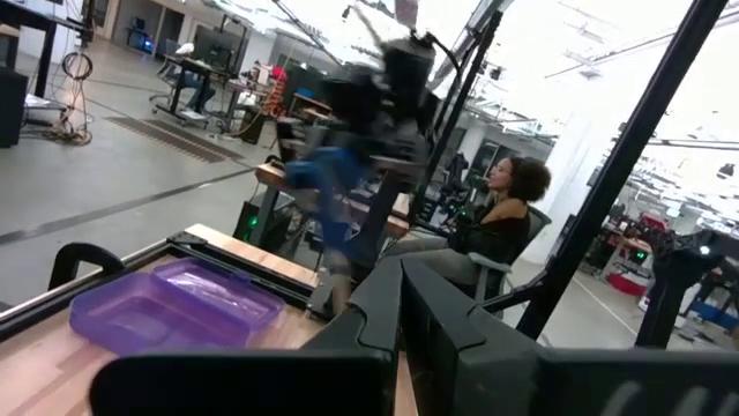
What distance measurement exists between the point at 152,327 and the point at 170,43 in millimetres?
5947

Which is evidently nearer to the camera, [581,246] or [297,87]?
[581,246]

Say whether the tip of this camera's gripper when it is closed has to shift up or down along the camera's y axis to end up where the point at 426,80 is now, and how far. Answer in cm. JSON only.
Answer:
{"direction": "up", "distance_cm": 15.5}

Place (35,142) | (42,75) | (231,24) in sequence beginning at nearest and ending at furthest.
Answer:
(35,142) → (42,75) → (231,24)

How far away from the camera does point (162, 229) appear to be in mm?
2615

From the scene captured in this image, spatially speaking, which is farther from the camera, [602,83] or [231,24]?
[231,24]

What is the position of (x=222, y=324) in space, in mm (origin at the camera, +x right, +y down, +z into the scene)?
(-232, 176, 579)

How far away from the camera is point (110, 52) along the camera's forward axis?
550.6 cm

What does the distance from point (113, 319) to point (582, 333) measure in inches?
167.32

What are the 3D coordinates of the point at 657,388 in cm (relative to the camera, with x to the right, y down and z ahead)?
(2.8, 1.7, 3.6)

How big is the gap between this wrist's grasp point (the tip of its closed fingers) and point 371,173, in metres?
0.295

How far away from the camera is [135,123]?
15.764ft

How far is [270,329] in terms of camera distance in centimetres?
66.0

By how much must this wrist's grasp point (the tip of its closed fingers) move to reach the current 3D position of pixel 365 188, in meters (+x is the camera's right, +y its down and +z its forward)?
(-0.017, -0.043, 0.290)

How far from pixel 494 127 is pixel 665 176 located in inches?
84.08

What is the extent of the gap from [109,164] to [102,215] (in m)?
1.045

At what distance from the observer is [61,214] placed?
231.6cm

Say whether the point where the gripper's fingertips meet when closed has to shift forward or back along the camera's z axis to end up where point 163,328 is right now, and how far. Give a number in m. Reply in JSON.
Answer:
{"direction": "forward", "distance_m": 0.431}

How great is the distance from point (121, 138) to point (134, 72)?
6.860 feet

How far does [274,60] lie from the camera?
17.029 ft

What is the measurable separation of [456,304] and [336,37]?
5521 mm

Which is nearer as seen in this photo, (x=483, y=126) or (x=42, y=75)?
(x=42, y=75)

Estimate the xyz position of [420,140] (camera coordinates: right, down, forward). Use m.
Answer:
(0.052, -0.075, 0.400)

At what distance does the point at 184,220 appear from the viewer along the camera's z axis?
9.413 ft

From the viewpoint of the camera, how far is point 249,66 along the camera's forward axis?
522.3 centimetres

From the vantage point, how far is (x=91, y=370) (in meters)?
0.452

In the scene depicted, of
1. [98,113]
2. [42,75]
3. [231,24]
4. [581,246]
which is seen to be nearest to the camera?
[581,246]
